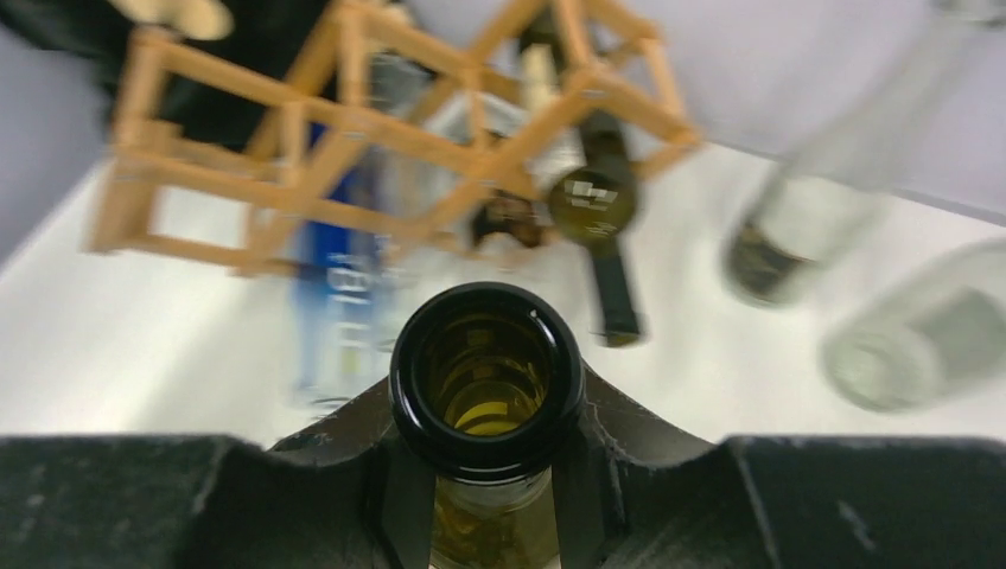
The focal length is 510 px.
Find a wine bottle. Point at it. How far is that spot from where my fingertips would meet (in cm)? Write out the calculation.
Where the fingertips would meet: at (495, 344), depth ≈ 15.0 cm
Wine bottle: at (486, 368), depth ≈ 12.3 cm
Forward = object depth − fingertip depth = 12.3 − 15.0 = -2.7 cm
Right of the fingertips ≈ -0.2 cm
Down from the fingertips ≈ 0.3 cm
Straight-line distance = √(forward² + right² + down²) = √((-2.7)² + (-0.2)² + 0.3²) = 2.7 cm
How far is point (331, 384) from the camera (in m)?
0.395
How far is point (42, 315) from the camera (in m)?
0.557
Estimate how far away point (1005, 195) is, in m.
0.499
